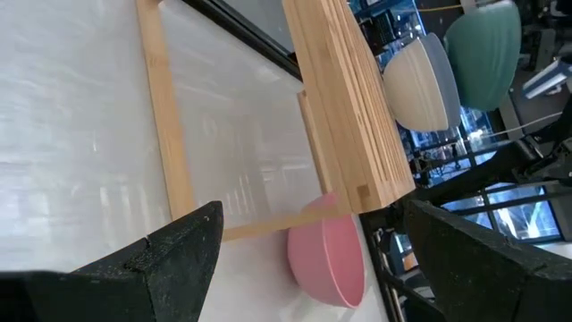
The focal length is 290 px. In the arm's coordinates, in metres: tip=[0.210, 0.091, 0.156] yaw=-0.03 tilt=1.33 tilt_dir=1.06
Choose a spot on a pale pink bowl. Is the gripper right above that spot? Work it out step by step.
Pale pink bowl: at (324, 249)
Where the gripper would land: (59, 281)
Offset right in the picture ≈ 0.211 m
Offset up in the picture ≈ 0.081 m
Picture right, in the arm's axes = (cos(yaw), sin(yaw)) = (cos(-0.03), sin(-0.03)) = (1.000, -0.030)
Picture up, in the arm's axes = (-sin(yaw), cos(yaw)) = (0.030, 1.000)
Move = offset right · picture right + offset up · picture up = 0.211 · (1.000, -0.030) + 0.081 · (0.030, 1.000) = (0.213, 0.075) m
New position = tip + move = (0.210, 0.091) + (0.213, 0.075) = (0.423, 0.166) m
Length of the move = √(0.213² + 0.075²) = 0.226 m
Lined up (within 0.02 m)? 0.226 ≥ 0.02, so no
